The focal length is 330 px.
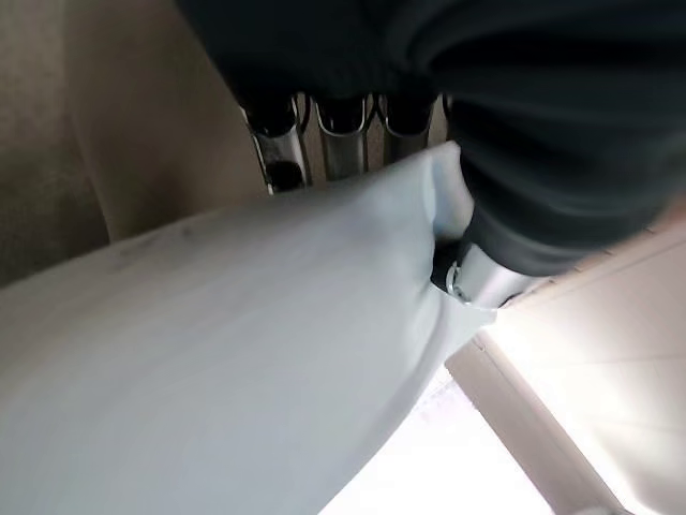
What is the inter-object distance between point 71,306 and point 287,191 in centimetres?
8.2

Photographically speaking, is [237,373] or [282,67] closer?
[282,67]

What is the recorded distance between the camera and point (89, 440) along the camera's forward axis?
105mm

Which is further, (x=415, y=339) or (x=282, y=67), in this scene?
(x=415, y=339)

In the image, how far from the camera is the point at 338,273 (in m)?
0.13

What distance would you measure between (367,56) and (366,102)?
50 millimetres

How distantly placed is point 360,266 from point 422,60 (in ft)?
0.27

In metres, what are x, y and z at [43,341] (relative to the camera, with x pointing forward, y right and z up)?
(0.098, -0.090, -0.019)

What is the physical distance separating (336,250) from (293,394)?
0.189 ft

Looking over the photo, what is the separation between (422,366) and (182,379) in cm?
10.7

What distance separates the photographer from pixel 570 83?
5.2cm

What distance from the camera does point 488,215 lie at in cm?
8.7

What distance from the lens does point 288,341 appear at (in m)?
0.12

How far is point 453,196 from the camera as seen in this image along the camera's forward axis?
14.3 centimetres

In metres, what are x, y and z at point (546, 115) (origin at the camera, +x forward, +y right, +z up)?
(0.059, 0.034, 0.028)

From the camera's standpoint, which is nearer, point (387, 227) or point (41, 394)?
point (41, 394)

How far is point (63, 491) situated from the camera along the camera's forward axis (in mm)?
104

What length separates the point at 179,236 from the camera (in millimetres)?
119

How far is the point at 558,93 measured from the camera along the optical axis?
0.05m

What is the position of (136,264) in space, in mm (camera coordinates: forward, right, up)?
(113, -72, 4)

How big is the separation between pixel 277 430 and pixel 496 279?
9.7cm
